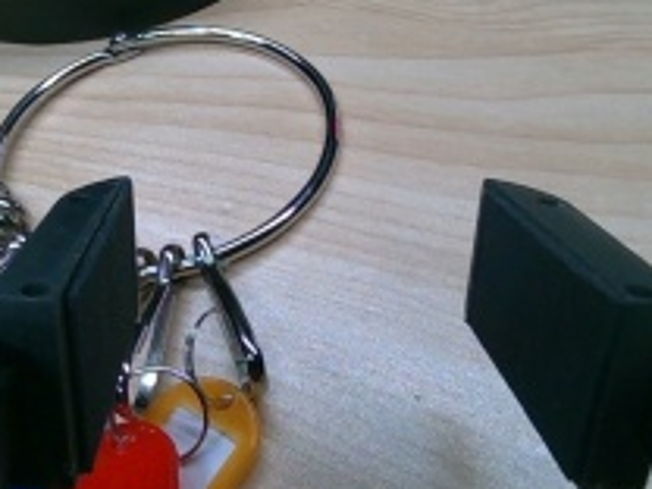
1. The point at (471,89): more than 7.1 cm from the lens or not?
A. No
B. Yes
B
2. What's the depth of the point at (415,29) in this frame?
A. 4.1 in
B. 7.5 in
B
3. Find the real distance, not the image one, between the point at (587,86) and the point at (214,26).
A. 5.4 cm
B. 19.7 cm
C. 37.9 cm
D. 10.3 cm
D
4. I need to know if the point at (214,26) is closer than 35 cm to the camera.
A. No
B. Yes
B
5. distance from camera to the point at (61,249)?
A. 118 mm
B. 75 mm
B
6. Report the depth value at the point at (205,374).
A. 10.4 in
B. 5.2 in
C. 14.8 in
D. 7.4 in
B
